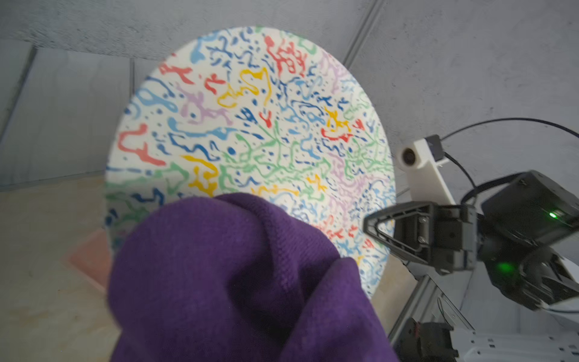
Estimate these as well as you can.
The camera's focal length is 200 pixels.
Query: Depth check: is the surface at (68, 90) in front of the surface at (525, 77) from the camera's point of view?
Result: Yes.
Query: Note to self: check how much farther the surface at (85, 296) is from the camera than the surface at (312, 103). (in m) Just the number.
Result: 0.178
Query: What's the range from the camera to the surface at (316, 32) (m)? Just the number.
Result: 0.588
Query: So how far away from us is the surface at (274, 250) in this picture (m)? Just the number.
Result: 0.069
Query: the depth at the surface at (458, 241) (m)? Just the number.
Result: 0.202
